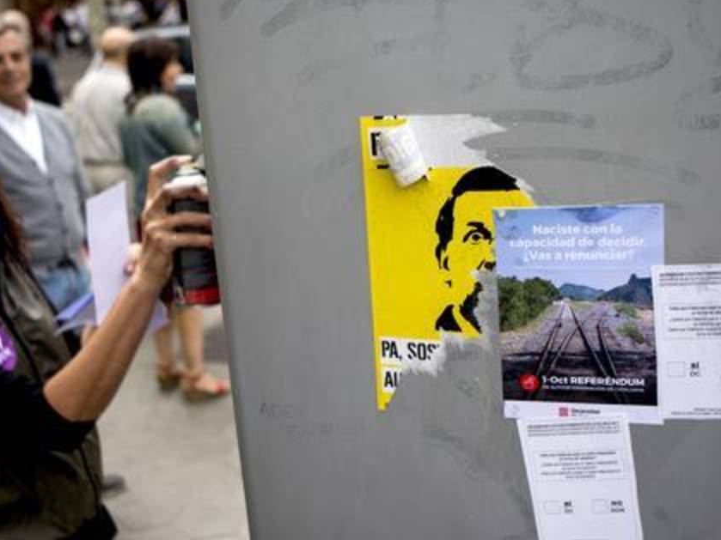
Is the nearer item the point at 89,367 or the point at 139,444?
the point at 89,367

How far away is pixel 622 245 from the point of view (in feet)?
2.88

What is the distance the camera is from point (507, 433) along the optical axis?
97 cm

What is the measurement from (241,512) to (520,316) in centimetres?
278

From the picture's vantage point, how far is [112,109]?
4.72 metres

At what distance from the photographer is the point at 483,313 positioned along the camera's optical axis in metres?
0.92

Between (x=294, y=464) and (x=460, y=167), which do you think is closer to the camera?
(x=460, y=167)

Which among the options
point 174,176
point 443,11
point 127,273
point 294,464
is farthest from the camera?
point 127,273

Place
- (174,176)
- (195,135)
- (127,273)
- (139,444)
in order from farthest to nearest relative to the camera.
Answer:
1. (195,135)
2. (139,444)
3. (127,273)
4. (174,176)

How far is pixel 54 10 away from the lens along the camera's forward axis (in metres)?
26.9

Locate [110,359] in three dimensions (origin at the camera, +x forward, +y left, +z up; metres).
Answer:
(1.45, 0.45, -0.16)

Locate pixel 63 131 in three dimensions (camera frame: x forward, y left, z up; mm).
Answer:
(3569, 1307, 609)

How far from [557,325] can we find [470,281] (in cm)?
10

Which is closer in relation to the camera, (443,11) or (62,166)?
(443,11)

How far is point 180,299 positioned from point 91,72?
4397 millimetres

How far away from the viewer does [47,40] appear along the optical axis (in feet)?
84.9

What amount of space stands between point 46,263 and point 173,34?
276 inches

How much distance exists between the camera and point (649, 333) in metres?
0.91

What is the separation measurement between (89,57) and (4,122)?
23947 mm

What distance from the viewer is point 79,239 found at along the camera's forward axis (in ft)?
11.3

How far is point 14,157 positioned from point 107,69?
1.83 m

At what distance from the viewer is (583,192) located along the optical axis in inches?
34.2

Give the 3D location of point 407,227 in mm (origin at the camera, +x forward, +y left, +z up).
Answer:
(909, -51, 46)
